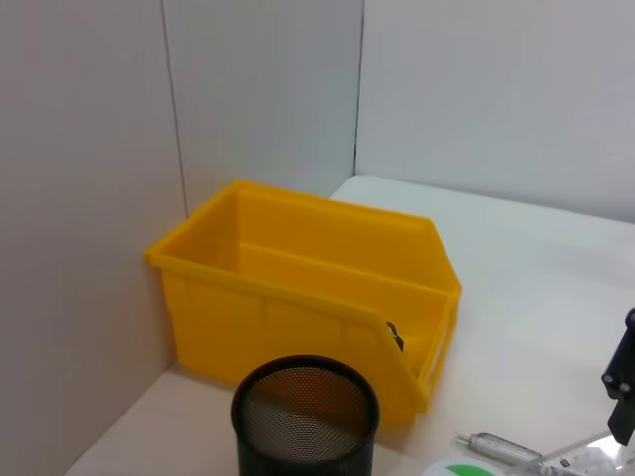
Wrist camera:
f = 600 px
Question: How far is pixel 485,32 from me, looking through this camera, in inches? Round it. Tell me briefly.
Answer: Seen from the camera, pixel 485,32 lies at a depth of 28 inches.

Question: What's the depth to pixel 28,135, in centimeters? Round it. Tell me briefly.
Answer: Pixel 28,135 has a depth from the camera of 33 centimeters.

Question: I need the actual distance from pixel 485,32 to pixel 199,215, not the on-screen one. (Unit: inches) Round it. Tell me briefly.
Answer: distance from pixel 485,32 to pixel 199,215 is roughly 17 inches

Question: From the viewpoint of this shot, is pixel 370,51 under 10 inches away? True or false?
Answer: false

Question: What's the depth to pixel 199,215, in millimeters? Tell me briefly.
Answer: Relative to the camera, pixel 199,215 sits at a depth of 497 millimeters.

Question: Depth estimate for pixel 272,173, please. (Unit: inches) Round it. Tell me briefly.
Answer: Pixel 272,173 sits 24 inches from the camera.

